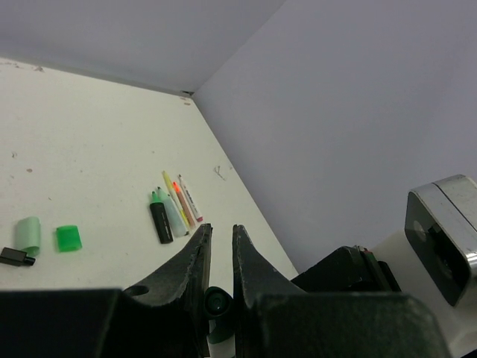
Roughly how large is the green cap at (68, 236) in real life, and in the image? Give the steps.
Real size ≈ 3.2 cm
Opposite edges: (67, 226), (70, 250)
Apparent size = √((70 - 67)² + (250 - 226)²) = 24 px
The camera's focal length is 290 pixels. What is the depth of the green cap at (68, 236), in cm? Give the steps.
Depth = focal length · real size / apparent size = 290 · 3.2 / 24 = 38.7 cm
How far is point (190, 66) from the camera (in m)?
0.808
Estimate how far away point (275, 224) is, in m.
0.855
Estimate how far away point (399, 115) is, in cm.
69.4
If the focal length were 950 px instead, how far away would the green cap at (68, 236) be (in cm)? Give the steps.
Depth = focal length · real size / apparent size = 950 · 3.2 / 24 = 126.7 cm
